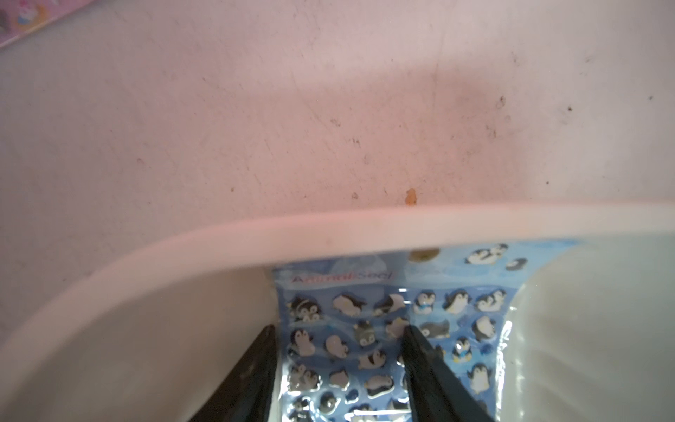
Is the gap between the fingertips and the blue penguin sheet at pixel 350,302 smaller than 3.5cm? yes
